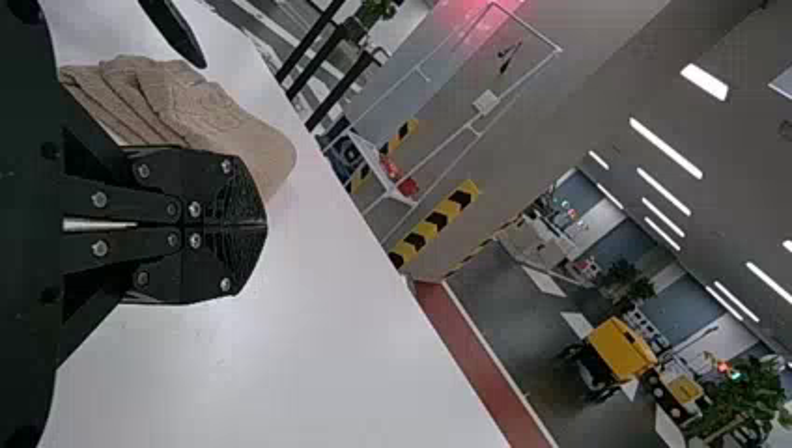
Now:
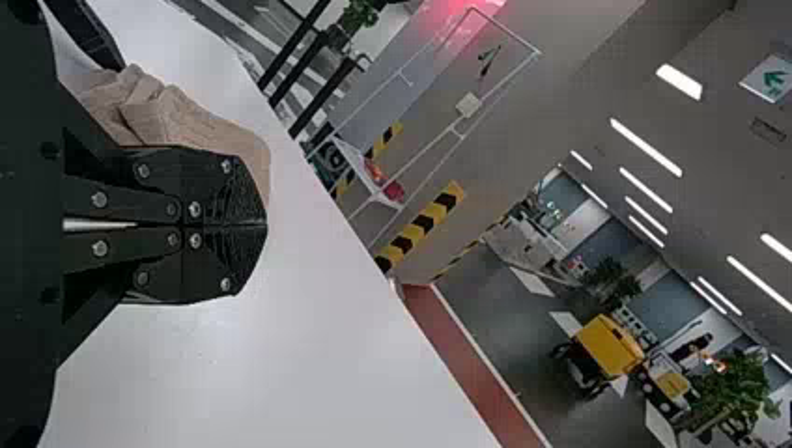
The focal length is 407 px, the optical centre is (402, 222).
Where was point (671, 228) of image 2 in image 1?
[688, 231]
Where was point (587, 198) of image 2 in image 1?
[602, 198]
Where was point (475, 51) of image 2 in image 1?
[495, 47]
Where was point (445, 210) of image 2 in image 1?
[459, 207]
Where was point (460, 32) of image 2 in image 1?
[480, 28]
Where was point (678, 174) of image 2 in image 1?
[699, 176]
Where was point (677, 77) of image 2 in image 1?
[702, 77]
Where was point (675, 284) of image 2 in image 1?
[690, 288]
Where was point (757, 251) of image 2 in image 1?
[778, 257]
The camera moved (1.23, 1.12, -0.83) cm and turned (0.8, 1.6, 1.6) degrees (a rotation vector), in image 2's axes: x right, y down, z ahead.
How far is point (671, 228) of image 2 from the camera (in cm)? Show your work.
Match in image 1: (688, 231)
Lens distortion: small
Corrected for the turn = (688, 231) rotated by (-0.8, -1.6, -1.6) degrees = (672, 229)
Shift in x = 672 - 671 = 1 px, too small to triangulate
Estimated depth: about 834.3 cm
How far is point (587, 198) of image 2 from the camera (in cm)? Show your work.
Match in image 1: (602, 198)
Lens distortion: small
Corrected for the turn = (602, 198) rotated by (-0.8, -1.6, -1.6) degrees = (587, 199)
Shift in y = 199 - 198 = 1 px, too small to triangulate
Estimated depth: about 1020.0 cm
